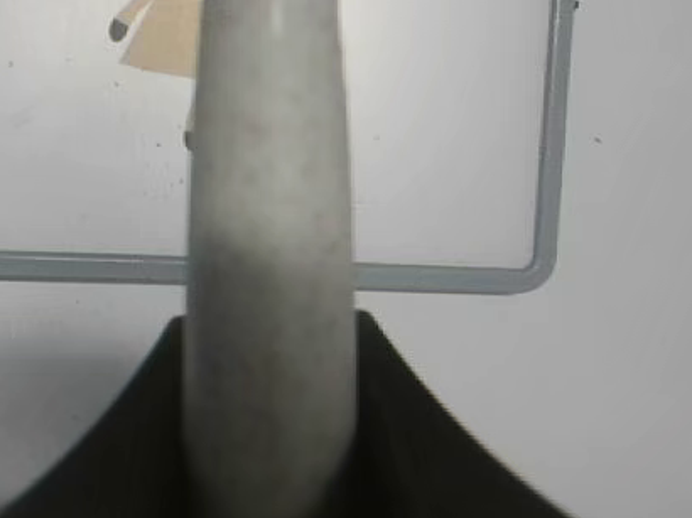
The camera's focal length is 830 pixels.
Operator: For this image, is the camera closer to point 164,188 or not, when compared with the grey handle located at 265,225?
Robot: no
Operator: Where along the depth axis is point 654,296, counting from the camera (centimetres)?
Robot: ~28.1 centimetres
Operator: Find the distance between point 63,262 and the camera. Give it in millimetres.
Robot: ~238 millimetres
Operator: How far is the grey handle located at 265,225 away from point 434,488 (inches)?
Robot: ~1.2 inches
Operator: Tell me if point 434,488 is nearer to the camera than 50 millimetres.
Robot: no
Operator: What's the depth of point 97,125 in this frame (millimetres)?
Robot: ~235 millimetres
